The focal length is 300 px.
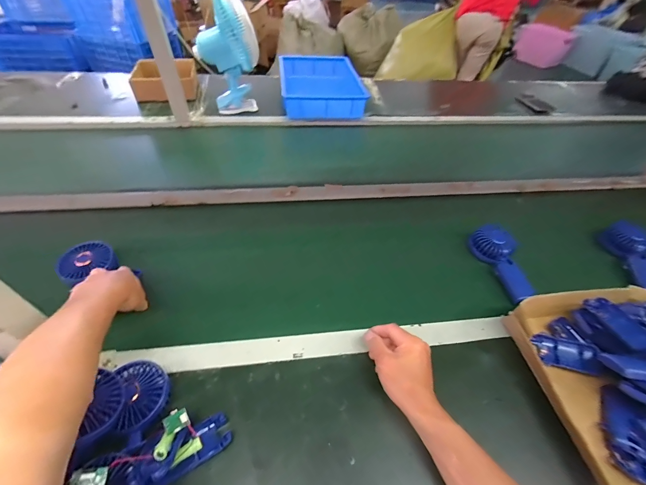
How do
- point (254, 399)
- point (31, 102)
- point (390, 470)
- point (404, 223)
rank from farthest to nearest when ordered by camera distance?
point (31, 102) → point (404, 223) → point (254, 399) → point (390, 470)

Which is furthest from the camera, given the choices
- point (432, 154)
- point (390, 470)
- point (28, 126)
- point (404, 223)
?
point (432, 154)

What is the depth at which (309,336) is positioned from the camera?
49.5 cm

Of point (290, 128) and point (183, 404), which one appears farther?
point (290, 128)

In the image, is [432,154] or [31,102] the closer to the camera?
[31,102]

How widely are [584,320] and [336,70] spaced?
3.876 feet

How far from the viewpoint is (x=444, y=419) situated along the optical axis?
373 mm

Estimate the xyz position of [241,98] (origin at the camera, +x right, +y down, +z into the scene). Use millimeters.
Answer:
(-279, -496, 1038)

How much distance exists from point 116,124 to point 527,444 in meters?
1.215

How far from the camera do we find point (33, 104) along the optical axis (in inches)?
40.31

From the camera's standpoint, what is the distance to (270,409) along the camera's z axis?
0.418 meters

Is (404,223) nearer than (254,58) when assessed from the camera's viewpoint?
Yes

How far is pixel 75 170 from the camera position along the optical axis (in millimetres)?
870

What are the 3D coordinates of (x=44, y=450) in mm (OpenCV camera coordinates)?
(-191, 142, 207)

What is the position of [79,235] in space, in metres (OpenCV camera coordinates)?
(-0.506, -0.014, 0.628)

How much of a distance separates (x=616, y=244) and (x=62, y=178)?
1417 millimetres

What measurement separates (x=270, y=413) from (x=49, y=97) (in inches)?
51.95

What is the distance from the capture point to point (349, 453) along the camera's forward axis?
391mm

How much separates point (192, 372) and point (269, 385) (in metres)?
0.118

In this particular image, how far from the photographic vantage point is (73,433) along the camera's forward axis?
24.2 centimetres

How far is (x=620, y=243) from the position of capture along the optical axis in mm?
707

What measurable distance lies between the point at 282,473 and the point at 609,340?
52.1 cm

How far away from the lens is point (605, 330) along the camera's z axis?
0.469 metres
